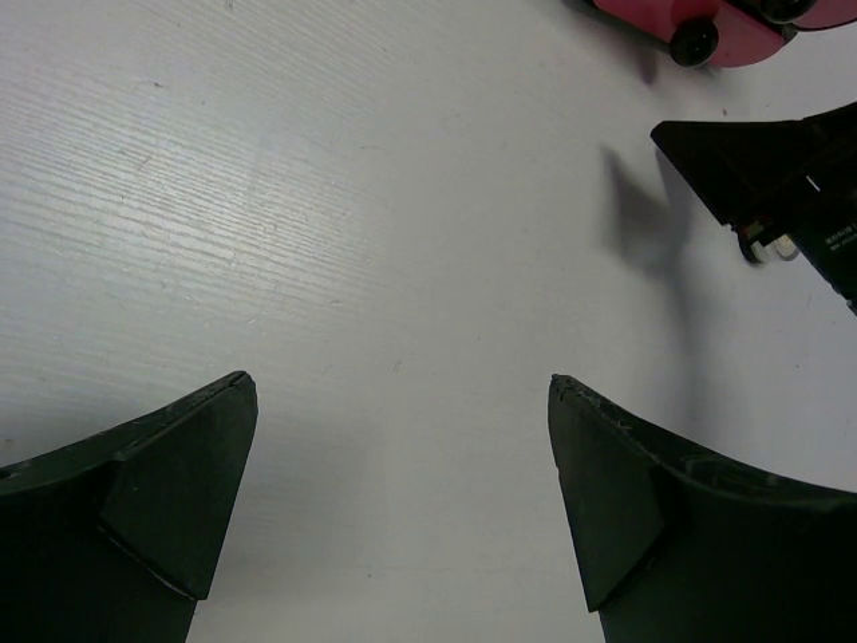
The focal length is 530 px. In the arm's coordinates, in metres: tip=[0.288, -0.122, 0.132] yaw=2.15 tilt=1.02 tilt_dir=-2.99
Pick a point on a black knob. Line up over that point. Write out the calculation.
Black knob: at (694, 40)
Going straight down, the gripper lands at: (268, 363)
Error right in the image ≈ 0.274 m
Error up in the image ≈ 0.213 m
Image right, in the arm's axes = (cos(yaw), sin(yaw)) = (cos(2.15), sin(2.15)) = (-0.547, 0.837)
Image up, in the arm's axes = (-sin(yaw), cos(yaw)) = (-0.837, -0.547)
Move = error right × image right + error up × image up = 0.274 × (-0.547, 0.837) + 0.213 × (-0.837, -0.547) = (-0.328, 0.113) m
Target = tip + move = (0.288, -0.122) + (-0.328, 0.113) = (-0.040, -0.009) m
Distance to move = √((-0.328)² + 0.113²) = 0.347 m
Lined up to begin with (within 0.02 m)? 0.347 ≥ 0.02, so no
